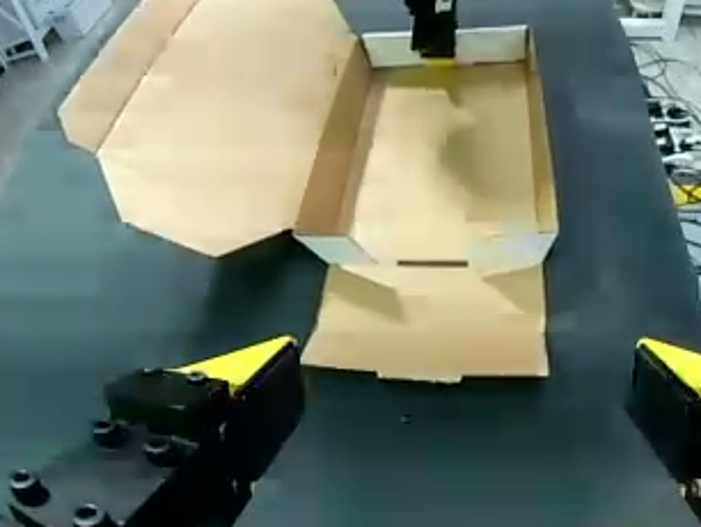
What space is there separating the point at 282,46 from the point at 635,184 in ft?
0.919

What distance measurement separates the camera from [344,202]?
0.339 meters

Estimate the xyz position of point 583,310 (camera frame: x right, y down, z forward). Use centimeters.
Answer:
(13.3, 3.1, 26.0)

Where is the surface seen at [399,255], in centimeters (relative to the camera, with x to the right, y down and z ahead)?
(3.1, -0.5, 30.8)

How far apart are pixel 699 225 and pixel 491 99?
896mm

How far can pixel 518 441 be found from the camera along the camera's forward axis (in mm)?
236

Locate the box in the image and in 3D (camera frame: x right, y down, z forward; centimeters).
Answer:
[431,152], at (5.9, -8.1, 34.3)

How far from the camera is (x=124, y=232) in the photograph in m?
0.381

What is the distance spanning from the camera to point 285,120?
0.314 meters

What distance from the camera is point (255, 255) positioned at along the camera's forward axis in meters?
0.337

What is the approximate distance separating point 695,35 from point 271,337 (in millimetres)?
1872

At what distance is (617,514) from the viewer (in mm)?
201

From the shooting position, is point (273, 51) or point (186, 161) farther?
point (273, 51)

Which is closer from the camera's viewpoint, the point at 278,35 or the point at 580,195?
the point at 580,195

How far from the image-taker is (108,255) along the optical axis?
37.3 cm

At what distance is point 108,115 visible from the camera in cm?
27.1

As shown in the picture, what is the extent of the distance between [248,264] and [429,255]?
0.411 feet

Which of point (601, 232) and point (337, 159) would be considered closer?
point (601, 232)
